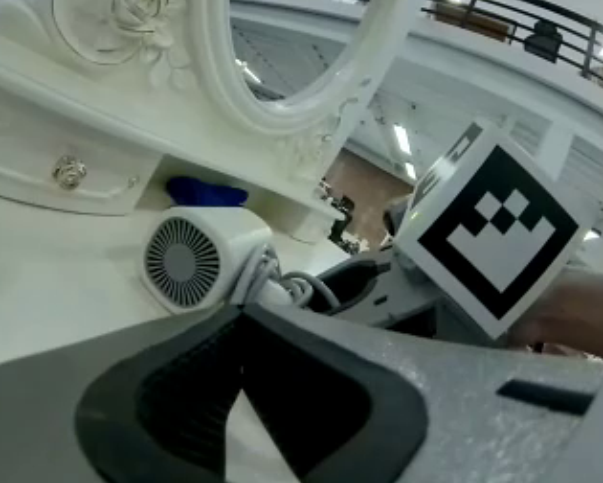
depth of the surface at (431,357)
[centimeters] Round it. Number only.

8

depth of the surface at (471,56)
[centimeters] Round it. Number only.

218

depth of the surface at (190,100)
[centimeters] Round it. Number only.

33

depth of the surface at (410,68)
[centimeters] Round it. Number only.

259

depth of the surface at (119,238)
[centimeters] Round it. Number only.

21

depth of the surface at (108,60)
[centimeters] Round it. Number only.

21

